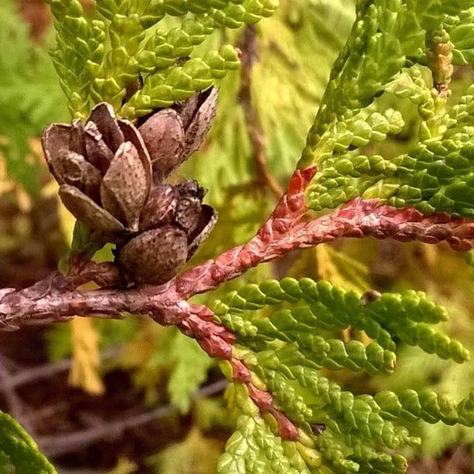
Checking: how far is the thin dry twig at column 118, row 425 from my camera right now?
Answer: 12.1 centimetres
